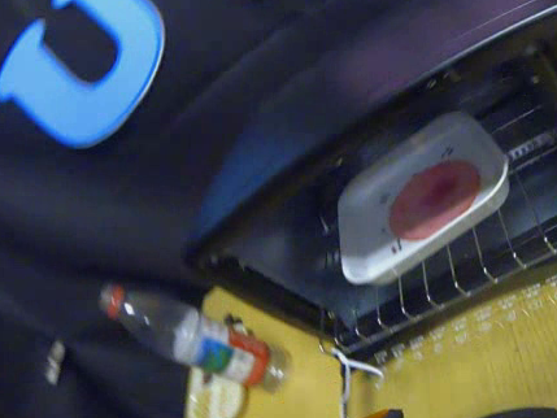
| the spot at (438, 375) range from camera | 26.7cm. |
| depth of the plastic bottle at (194, 338) | 40.4cm. |
| distance from camera to the black toaster oven at (466, 39) | 17.5cm. |
| the spot at (339, 377) depth | 36.2cm. |
| camera-nearest of the spot at (449, 260) and the spot at (499, 270) | The spot at (499, 270). |
